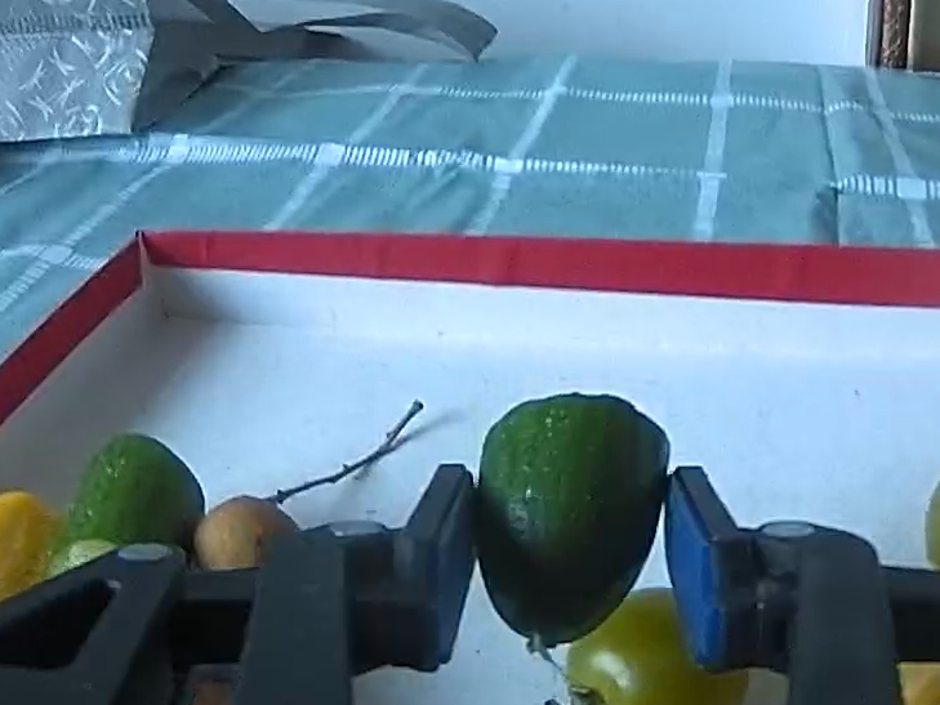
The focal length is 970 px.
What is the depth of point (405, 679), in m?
0.192
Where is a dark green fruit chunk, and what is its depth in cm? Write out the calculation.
Pixel: (571, 489)
Opposite edges: (555, 643), (580, 394)
Size in pixels = sqrt((580 - 555)**2 + (643 - 394)**2) = 250 px
True size ~ 3.5 cm
Depth = focal length * true size / size in pixels = 970 * 3.5 / 250 = 13.6 cm
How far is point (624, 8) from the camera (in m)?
0.708
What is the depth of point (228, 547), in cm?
19.9
